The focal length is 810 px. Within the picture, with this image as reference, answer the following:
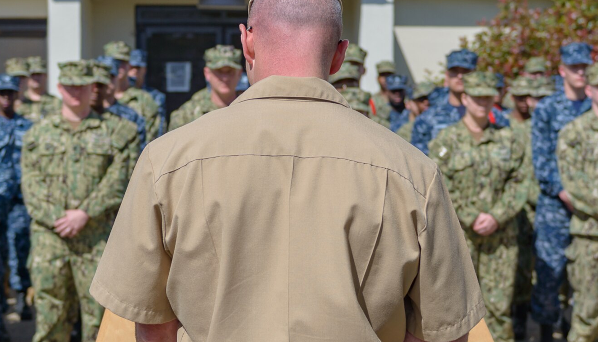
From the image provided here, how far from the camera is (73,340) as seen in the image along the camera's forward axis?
6.69 meters

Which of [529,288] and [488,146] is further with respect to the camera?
[529,288]

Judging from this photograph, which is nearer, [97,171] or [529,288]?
[97,171]

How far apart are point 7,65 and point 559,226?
6205mm

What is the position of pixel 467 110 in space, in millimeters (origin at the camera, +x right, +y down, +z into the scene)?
(1194, -427, 5708)

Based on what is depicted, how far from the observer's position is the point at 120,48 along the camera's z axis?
347 inches

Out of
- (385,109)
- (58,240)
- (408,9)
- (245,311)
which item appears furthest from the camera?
(408,9)

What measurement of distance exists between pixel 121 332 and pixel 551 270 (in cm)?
417

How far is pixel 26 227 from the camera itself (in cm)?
743

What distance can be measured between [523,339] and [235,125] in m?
5.66

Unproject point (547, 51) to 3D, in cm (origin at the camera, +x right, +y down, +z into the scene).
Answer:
(315, -151, 1022)

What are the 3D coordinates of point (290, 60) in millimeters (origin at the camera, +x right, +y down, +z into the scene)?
(-19, -241, 1772)

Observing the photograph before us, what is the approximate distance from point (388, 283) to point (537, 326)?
6058mm

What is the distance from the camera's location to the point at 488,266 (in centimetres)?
558

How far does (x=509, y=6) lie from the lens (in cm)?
1137

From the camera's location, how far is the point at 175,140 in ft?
5.72

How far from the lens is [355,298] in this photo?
1671 mm

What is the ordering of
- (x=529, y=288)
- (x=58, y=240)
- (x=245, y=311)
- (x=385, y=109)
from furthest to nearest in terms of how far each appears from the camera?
(x=385, y=109) → (x=529, y=288) → (x=58, y=240) → (x=245, y=311)

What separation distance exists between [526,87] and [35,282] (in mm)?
4519

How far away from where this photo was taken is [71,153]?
535 centimetres

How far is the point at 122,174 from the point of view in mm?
5428

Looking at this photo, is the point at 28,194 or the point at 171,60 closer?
the point at 28,194

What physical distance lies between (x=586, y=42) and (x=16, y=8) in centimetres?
823
